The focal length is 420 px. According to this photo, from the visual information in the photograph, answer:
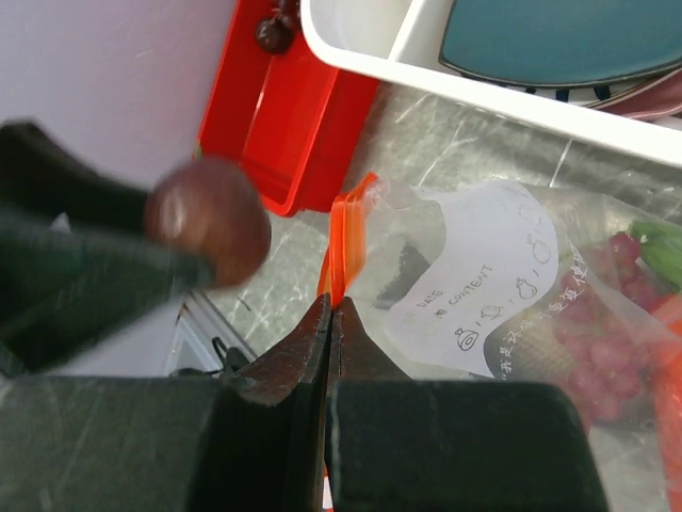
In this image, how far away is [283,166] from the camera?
0.613 meters

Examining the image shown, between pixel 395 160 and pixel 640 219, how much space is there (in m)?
0.246

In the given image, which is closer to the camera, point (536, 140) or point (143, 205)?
point (143, 205)

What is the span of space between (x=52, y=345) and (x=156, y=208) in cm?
7.0

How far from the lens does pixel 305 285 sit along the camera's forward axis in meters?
0.552

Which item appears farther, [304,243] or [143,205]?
[304,243]

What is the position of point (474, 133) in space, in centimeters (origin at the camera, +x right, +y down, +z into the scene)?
(12.1, -11.6, 40.0)

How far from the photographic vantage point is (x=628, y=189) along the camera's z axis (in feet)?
1.004

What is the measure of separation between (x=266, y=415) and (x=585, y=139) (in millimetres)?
191

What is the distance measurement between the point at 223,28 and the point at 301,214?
1.111 feet

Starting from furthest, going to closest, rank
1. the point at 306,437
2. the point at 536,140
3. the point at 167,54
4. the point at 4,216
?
1. the point at 167,54
2. the point at 536,140
3. the point at 4,216
4. the point at 306,437

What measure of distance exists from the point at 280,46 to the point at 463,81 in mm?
485

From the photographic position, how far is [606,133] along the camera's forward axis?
174mm

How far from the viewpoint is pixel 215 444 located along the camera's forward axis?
0.034 meters

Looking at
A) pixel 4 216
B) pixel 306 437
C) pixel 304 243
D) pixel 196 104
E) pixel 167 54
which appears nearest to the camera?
pixel 306 437

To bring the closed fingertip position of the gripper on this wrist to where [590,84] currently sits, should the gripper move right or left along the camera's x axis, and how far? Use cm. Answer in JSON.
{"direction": "right", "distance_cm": 15.1}

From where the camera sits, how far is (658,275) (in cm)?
26.5

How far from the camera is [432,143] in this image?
43.5cm

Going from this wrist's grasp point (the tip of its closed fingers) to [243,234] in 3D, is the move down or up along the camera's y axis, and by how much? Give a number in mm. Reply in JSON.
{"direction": "up", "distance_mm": 27}

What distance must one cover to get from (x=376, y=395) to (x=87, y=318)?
182mm

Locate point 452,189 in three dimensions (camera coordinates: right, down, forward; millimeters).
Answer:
(101, -64, 411)

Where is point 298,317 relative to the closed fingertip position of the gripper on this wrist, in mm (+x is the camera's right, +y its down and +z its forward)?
(-61, 65, 405)

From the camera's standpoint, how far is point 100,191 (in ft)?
0.652

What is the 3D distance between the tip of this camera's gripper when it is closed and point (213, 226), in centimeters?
6.8

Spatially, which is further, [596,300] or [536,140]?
[536,140]

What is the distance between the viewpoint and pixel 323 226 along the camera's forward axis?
541mm

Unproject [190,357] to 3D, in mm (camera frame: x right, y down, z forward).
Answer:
(-286, 186, 749)
